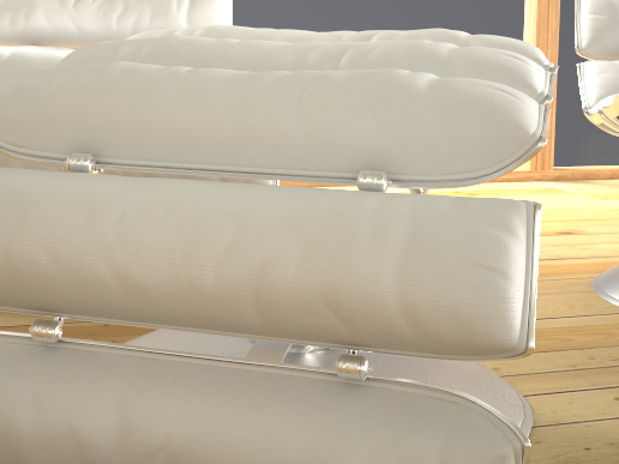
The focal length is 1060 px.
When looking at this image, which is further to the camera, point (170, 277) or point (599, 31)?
point (599, 31)

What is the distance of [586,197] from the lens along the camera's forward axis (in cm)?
298

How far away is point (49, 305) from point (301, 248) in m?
0.24

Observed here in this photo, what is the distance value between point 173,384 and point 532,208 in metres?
0.33

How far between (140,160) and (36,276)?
16 centimetres

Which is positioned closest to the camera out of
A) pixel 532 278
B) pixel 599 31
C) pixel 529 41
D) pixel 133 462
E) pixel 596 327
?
pixel 532 278

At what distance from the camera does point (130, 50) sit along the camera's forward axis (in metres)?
1.17

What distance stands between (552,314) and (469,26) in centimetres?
160

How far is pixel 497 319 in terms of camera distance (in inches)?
32.5

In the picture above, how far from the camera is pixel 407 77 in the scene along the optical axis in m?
0.96

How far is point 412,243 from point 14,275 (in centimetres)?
34

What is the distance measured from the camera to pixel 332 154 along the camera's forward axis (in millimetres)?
954

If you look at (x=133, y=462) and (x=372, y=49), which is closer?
(x=133, y=462)

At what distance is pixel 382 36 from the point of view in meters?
1.27

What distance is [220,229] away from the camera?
34.3 inches

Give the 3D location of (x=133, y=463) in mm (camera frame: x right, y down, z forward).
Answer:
(-149, 194, 915)

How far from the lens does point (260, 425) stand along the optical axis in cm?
89

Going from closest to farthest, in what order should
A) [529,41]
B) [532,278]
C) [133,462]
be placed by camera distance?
1. [532,278]
2. [133,462]
3. [529,41]

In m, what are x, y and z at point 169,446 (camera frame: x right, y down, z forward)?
(-0.12, 0.18, 0.90)

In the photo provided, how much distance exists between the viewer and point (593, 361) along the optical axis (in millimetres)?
1480

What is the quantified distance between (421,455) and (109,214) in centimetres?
32

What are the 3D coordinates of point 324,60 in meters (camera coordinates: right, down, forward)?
(0.02, -0.18, 1.11)

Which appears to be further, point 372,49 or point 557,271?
point 557,271
